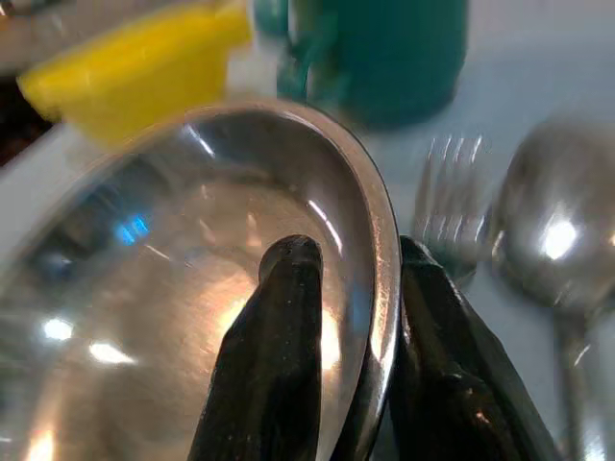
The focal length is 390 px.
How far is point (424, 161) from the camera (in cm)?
17.2
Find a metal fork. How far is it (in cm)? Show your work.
Pixel: (449, 220)
Edge pixels: (415, 210), (479, 210)
Size in the image = 479 - 415 = 64 px
Actual size ~ 2.2 cm
Distance from the camera = focal length * actual size / size in the image = 390 * 2.2 / 64 = 13.4 cm
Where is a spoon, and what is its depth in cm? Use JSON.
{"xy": [552, 226], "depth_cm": 11.7}
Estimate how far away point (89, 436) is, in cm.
13.0
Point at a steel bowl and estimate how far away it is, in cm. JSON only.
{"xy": [122, 297], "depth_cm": 16.0}
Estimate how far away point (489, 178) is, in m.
0.15
